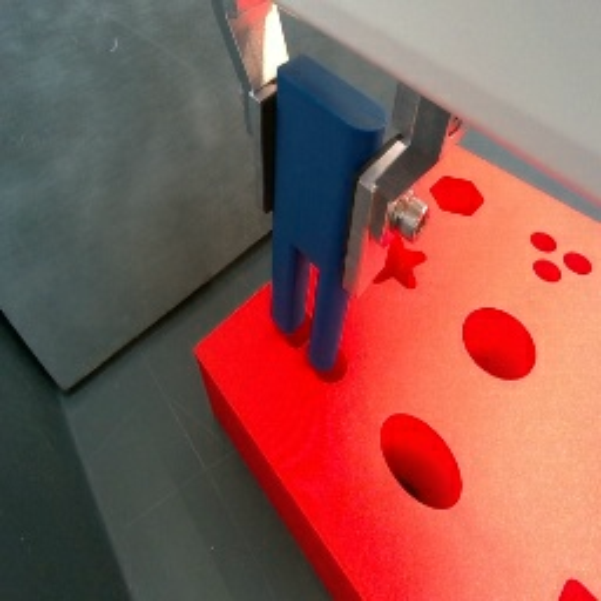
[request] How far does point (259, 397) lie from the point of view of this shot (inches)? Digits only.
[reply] 7
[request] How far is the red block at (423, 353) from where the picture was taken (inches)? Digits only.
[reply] 7
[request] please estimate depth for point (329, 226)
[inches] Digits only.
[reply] 5
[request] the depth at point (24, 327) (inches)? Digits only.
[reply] 9
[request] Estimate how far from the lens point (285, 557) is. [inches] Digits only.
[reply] 7
